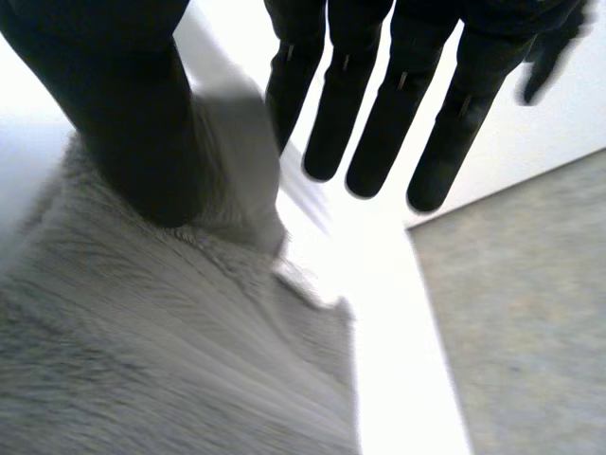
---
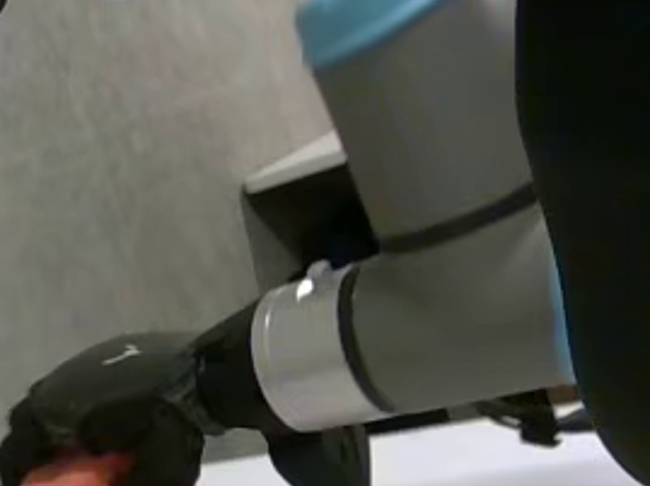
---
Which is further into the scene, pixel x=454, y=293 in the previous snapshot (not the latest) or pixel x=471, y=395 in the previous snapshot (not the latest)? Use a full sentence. Comparing pixel x=454, y=293 in the previous snapshot (not the latest) with pixel x=471, y=395 in the previous snapshot (not the latest), the object at greater depth is pixel x=454, y=293 in the previous snapshot (not the latest).
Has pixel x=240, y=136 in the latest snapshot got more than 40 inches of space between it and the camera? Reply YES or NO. YES
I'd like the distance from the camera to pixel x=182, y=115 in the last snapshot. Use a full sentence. Pixel x=182, y=115 in the last snapshot appears at a camera distance of 63.7 inches.
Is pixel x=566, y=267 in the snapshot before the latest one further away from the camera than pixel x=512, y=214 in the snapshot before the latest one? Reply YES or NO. NO
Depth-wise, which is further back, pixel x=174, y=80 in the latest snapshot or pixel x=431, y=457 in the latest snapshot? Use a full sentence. In terms of distance to the camera, between pixel x=174, y=80 in the latest snapshot and pixel x=431, y=457 in the latest snapshot the larger belongs to pixel x=174, y=80 in the latest snapshot.
